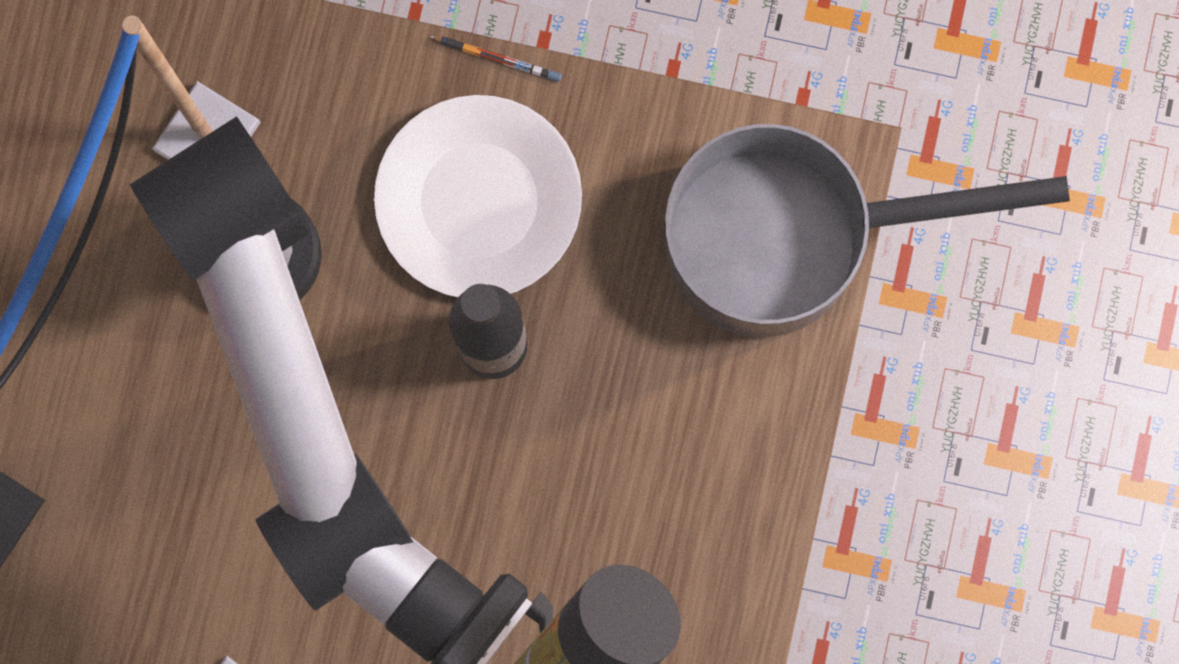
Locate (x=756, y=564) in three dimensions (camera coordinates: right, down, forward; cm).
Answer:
(14.3, 19.9, 228.8)

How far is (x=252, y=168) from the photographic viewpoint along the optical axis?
181.9 centimetres

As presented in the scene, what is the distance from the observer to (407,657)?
227.8cm

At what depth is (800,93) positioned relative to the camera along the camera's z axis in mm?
3261

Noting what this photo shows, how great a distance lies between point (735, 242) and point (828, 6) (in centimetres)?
101.8

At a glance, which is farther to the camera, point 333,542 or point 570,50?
point 570,50

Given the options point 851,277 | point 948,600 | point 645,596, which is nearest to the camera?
point 645,596

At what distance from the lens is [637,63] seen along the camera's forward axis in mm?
3268

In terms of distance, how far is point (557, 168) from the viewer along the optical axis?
2325 mm

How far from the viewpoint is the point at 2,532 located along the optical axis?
2.281 m

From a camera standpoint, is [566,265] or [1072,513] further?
[1072,513]

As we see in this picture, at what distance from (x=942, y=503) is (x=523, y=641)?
1.026m

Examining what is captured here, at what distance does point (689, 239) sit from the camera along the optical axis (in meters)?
2.326

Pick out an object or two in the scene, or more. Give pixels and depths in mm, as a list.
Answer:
- plate (477, 195): 2333 mm
- pencil (498, 58): 2348 mm

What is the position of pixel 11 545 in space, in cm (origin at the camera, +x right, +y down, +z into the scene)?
(-49.3, 18.2, 228.1)

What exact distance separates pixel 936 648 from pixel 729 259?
3.239 ft

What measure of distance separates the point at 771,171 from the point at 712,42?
961 millimetres

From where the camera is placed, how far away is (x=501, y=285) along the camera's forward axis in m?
2.306
